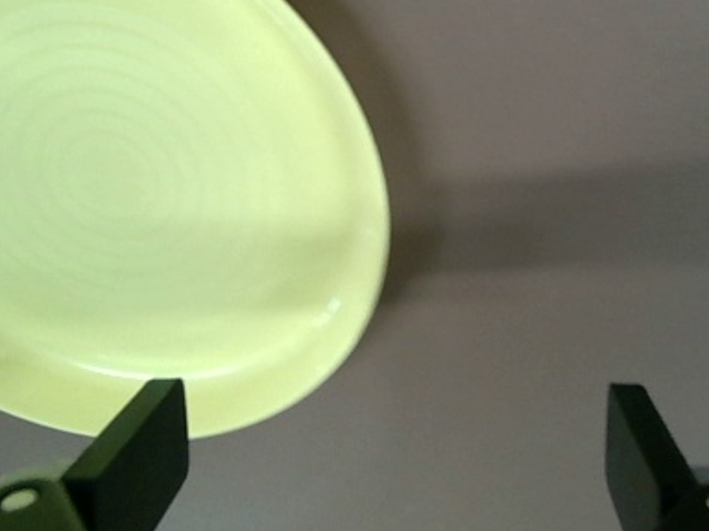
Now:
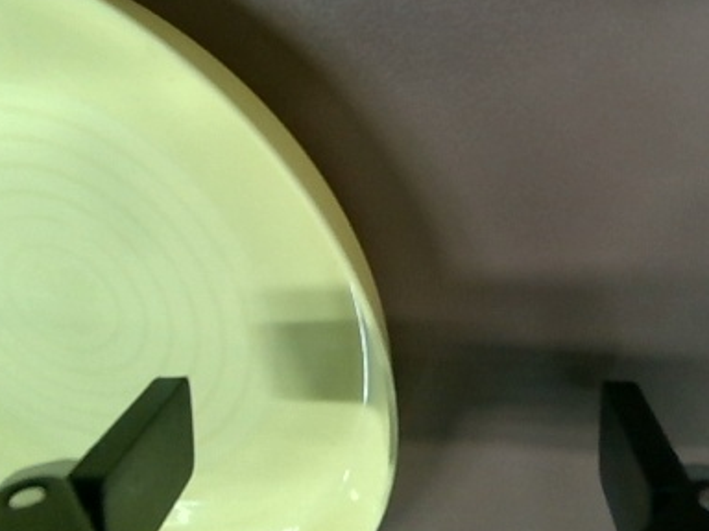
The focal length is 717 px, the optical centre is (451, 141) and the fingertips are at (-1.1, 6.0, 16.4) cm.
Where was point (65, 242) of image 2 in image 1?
[119, 129]
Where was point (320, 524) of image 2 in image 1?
[298, 354]
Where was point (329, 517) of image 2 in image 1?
[308, 347]
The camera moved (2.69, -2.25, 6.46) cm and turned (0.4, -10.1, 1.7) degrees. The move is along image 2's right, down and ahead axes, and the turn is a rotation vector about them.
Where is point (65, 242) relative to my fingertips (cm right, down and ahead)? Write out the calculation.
Same point in image 1: (119, 129)
Lens distortion: small
Without the rotation = (119, 129) rotated by (-0.4, 10.1, -1.7) degrees = (262, 142)
Parallax in x = 262 − 65 = 197 px
Pixels from centre = 262 − 451 = -189 px
Depth = (focal length × move right − pixels from centre × move ahead) / parallax = (717 × 2.69 − (-189) × 6.46) / 197 = (1928.73 − (-1220.94)) / 197 = 3149.67 / 197 = 16.0 cm
Right of the camera = (x − centre x) × depth / focal length = (65 − 451) × 16.0 / 717 = -8.6 cm
Down from the camera = (y − centre y) × depth / focal length = (242 − 141) × 16.0 / 717 = 2.3 cm
Offset = (right, down, depth) − fingertips = (-8.6, 2.3, 16.0) − (-1.1, 6.0, 16.4) = (-7.5, -3.7, -0.4) cm
Between the fingers? no
